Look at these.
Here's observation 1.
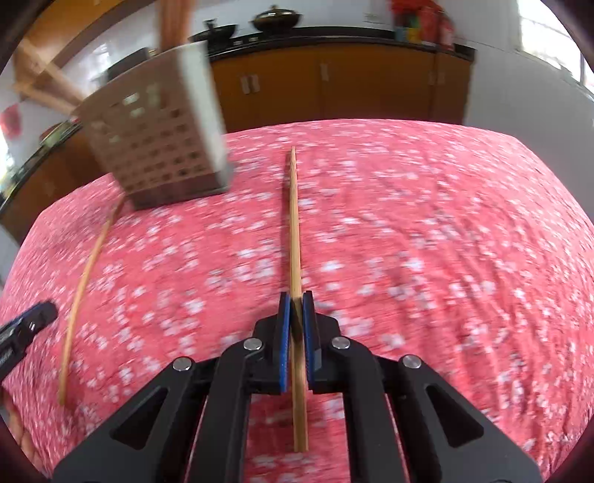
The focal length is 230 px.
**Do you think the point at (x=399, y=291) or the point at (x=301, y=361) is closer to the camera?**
The point at (x=301, y=361).

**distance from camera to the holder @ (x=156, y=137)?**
Roughly 152 millimetres.

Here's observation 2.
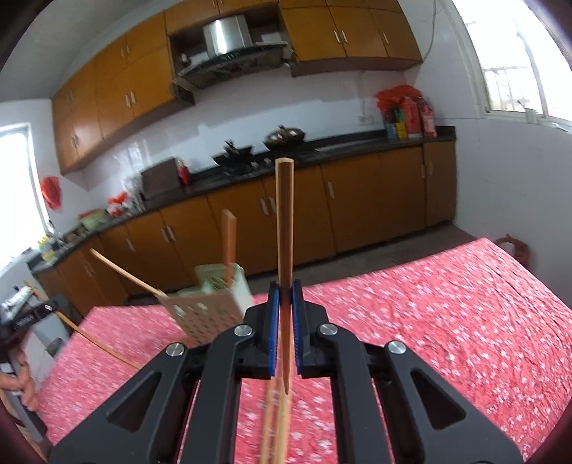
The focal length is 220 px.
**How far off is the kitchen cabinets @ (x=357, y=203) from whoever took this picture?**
Roughly 1417 millimetres.

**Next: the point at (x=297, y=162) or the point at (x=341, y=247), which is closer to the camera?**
The point at (x=297, y=162).

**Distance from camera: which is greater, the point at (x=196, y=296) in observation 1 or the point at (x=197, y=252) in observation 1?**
The point at (x=197, y=252) in observation 1.

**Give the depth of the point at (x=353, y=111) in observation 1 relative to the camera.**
Roughly 1200 millimetres.

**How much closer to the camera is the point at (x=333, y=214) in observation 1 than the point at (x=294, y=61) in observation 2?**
1099 millimetres.

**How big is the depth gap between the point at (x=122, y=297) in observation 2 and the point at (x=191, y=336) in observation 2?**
Roughly 1217 millimetres.

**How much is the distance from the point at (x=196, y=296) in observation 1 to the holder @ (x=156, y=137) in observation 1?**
Roughly 135 millimetres.

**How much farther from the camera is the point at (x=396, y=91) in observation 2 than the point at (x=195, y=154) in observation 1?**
1270 millimetres.

